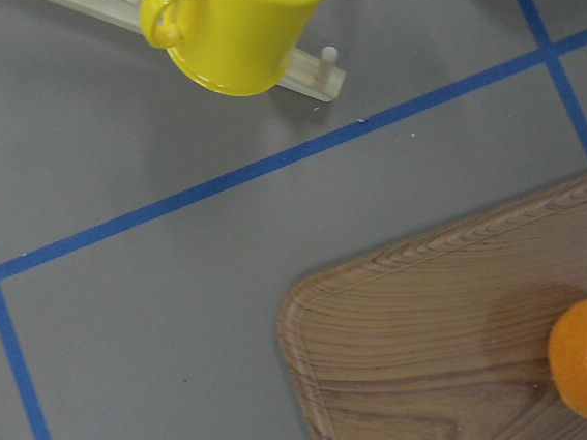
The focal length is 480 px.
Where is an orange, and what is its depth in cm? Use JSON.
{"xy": [575, 333], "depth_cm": 27.5}
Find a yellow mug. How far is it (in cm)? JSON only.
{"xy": [228, 15], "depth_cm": 22.3}
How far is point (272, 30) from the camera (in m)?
0.229
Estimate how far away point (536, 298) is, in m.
0.301
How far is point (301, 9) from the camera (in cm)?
22.5
